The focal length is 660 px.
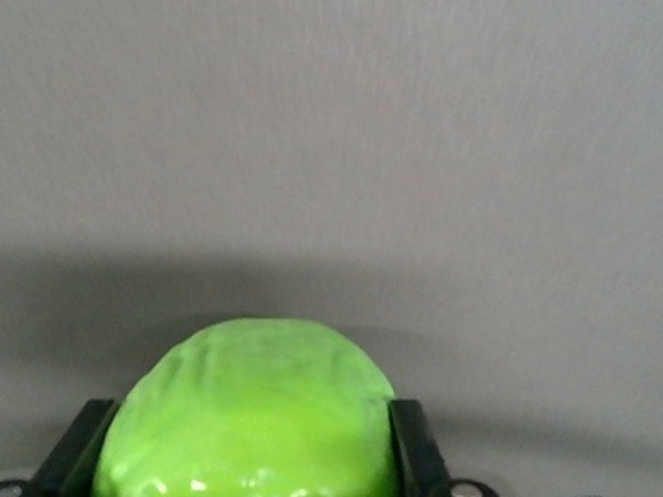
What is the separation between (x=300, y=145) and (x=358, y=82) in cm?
2.3

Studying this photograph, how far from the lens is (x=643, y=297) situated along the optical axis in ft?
0.610

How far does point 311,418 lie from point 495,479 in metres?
0.092

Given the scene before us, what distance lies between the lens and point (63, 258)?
177 millimetres

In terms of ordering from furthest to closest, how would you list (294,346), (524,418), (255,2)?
(524,418)
(255,2)
(294,346)

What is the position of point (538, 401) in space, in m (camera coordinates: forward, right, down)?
(0.189, 0.057, 0.042)

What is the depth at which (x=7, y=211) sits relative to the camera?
0.174 m

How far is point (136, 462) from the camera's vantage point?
0.387ft

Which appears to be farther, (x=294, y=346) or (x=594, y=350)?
(x=594, y=350)

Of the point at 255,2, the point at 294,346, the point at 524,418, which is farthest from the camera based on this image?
the point at 524,418

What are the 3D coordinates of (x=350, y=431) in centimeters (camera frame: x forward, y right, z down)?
(12.5, 0.3, 3.4)

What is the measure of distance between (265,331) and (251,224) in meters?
0.040

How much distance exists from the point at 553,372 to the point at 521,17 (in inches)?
3.80

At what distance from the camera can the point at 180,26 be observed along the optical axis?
0.169 metres

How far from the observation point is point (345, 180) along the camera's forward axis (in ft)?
0.582

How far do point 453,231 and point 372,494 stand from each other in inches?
3.23

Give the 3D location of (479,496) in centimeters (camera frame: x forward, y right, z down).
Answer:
(11.5, 2.4, 4.1)

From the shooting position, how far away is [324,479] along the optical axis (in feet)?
0.379

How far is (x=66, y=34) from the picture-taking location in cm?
16.8

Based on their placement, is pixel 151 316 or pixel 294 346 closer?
pixel 294 346

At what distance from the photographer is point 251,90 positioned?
6.79 inches

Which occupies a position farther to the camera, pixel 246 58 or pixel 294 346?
pixel 246 58

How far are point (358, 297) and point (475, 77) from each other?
67mm
